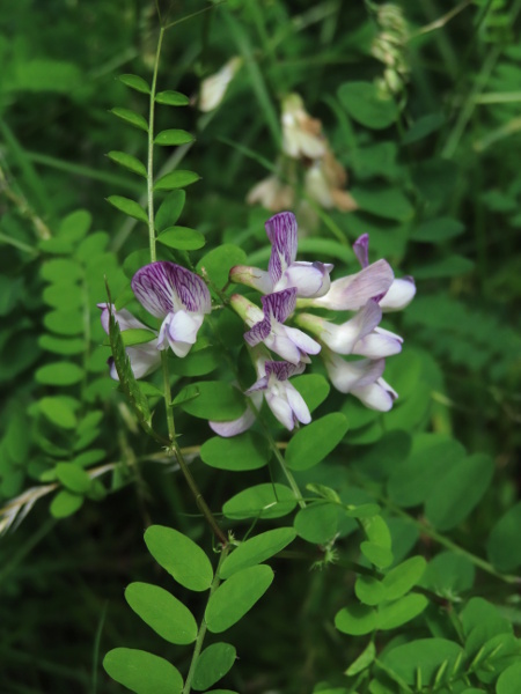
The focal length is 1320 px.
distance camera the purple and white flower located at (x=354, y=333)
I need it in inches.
That's 7.3 inches.
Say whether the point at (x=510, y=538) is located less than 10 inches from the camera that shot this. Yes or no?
Yes
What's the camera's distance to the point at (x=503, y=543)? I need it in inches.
Looks like 8.0 inches.
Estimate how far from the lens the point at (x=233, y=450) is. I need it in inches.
Close to 7.5 inches.
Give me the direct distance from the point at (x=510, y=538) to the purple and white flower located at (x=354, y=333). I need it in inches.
Somewhere around 1.7 inches.
